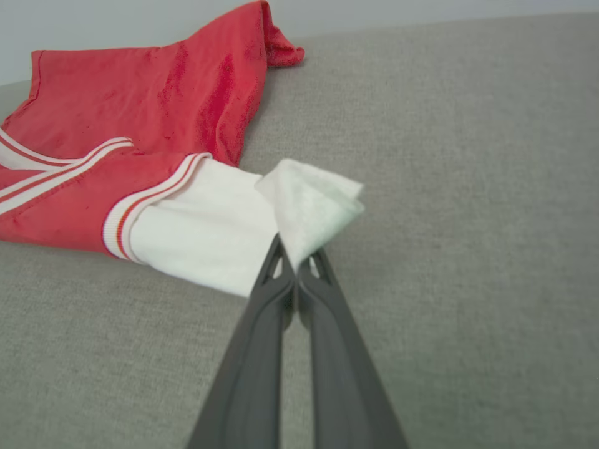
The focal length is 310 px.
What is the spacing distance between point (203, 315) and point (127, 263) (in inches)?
2.53

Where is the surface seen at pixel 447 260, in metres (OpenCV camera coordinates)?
(0.074, 0.018, 0.154)

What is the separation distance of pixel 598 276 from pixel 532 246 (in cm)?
3.0

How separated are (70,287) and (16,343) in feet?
0.143

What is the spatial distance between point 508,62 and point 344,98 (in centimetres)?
13.2

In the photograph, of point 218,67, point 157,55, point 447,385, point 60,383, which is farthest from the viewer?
point 157,55

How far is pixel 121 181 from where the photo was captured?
0.576ft

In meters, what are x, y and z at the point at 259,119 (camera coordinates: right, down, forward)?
(-0.031, -0.082, 0.235)

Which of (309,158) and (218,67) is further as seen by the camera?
(218,67)

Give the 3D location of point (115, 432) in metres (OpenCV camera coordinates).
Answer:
(-0.089, 0.101, 0.141)

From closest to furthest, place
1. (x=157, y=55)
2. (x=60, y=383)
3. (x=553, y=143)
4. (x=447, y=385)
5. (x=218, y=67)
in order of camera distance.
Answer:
(x=447, y=385) → (x=60, y=383) → (x=553, y=143) → (x=218, y=67) → (x=157, y=55)

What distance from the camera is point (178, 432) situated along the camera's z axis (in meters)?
0.137

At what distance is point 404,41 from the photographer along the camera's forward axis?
27.4cm

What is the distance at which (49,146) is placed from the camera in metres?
0.265

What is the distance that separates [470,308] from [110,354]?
183 millimetres

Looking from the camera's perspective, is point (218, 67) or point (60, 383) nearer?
point (60, 383)

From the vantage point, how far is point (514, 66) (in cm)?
23.0

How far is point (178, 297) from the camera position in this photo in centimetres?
16.6

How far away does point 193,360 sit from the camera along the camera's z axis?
0.150m

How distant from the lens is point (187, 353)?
0.152m

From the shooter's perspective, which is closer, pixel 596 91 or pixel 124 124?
pixel 596 91

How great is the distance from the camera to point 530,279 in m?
0.143

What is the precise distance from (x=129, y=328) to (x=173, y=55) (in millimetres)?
258
